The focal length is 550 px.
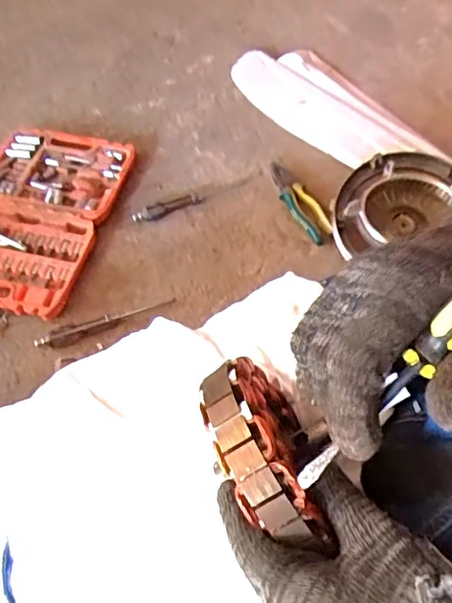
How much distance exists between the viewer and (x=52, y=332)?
0.805 m

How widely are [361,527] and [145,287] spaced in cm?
62.7

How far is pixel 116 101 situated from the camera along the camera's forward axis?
107.8cm

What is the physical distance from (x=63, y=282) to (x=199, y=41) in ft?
2.131

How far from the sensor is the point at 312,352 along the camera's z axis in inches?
10.57

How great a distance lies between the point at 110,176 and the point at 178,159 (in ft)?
0.421

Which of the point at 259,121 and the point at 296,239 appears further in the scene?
the point at 259,121

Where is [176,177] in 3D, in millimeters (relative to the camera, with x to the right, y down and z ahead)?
(-87, -219, 989)

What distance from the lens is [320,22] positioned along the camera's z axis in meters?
1.226

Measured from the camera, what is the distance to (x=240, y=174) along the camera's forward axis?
3.300 ft

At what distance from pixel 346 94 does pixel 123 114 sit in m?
0.436

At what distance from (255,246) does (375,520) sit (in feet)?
2.189

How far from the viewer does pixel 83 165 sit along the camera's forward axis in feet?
3.208

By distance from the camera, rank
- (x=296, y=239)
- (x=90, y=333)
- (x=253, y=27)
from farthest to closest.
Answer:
(x=253, y=27) > (x=296, y=239) > (x=90, y=333)

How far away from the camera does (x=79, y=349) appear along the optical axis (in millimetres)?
792

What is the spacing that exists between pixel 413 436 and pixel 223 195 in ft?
2.252

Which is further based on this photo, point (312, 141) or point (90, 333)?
point (312, 141)

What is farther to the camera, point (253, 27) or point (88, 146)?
point (253, 27)

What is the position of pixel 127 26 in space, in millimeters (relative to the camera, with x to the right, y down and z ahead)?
(-207, -578, 1188)

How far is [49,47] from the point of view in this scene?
3.945 ft

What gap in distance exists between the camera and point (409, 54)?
1.182 m

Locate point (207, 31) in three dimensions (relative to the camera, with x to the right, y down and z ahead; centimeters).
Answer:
(-4.0, -57.4, 120.5)

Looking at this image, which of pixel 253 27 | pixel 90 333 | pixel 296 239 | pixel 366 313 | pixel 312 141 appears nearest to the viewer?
pixel 366 313
